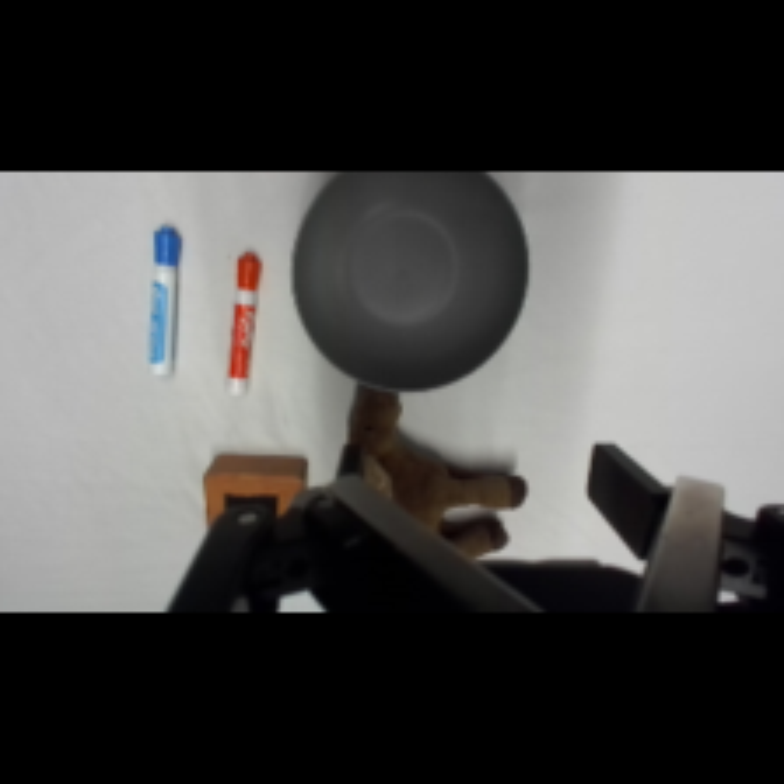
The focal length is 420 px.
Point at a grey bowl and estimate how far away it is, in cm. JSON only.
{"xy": [407, 281], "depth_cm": 37.0}
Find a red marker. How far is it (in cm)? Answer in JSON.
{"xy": [250, 278], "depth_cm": 35.3}
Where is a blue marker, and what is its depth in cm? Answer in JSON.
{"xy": [166, 239], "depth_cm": 34.0}
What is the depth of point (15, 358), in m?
0.373
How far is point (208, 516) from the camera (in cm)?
40.3
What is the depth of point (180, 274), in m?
0.358
